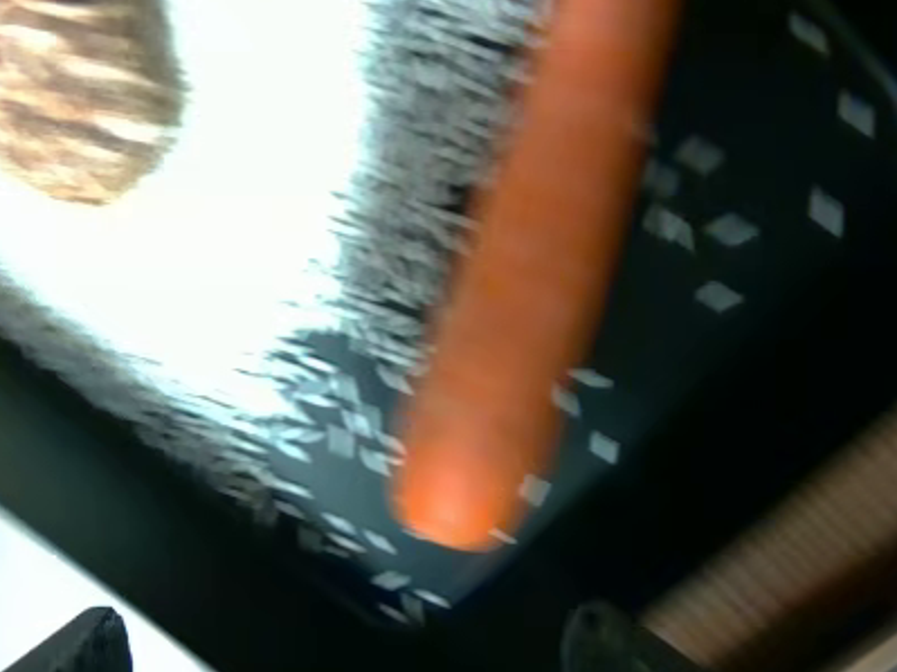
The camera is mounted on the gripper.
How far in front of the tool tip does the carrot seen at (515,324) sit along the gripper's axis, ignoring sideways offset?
Around 5.8 cm to go.
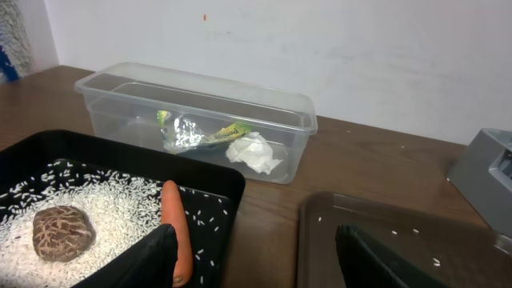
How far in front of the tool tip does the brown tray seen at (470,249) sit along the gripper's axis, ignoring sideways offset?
Around 16.7 cm to go.
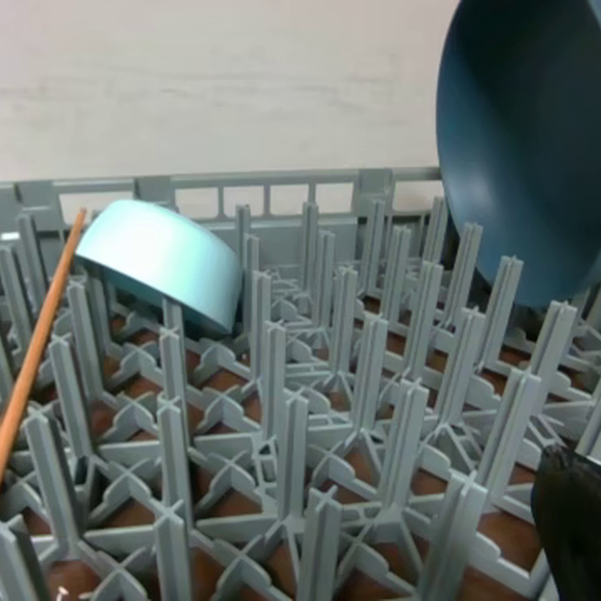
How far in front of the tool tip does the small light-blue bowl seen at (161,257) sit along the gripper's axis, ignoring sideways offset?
Around 21.8 cm to go.
